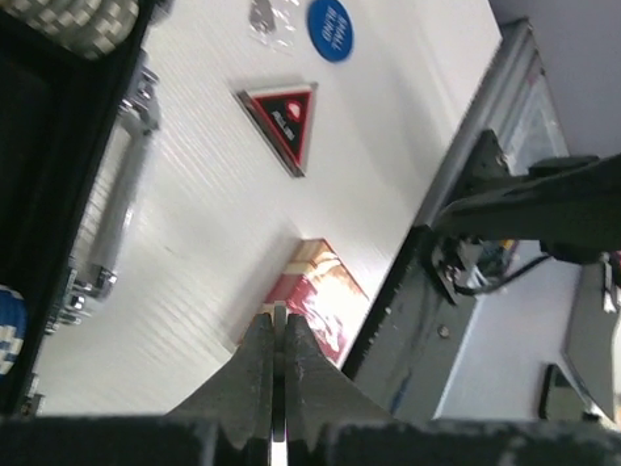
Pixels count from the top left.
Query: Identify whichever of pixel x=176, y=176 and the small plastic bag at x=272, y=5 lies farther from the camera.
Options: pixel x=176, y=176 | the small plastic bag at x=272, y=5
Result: the small plastic bag at x=272, y=5
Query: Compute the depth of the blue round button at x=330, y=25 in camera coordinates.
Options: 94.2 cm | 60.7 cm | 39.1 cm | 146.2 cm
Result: 39.1 cm
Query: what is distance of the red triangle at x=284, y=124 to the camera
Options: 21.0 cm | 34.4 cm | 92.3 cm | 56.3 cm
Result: 34.4 cm
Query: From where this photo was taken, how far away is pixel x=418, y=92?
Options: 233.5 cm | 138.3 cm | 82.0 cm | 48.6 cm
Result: 48.6 cm
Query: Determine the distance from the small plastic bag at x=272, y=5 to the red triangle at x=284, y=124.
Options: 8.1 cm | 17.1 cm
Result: 8.1 cm
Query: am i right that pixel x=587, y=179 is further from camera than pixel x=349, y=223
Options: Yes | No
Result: No
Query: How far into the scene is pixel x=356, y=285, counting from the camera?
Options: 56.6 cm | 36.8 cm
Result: 36.8 cm
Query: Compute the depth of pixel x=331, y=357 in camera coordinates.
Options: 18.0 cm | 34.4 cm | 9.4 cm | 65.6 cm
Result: 34.4 cm
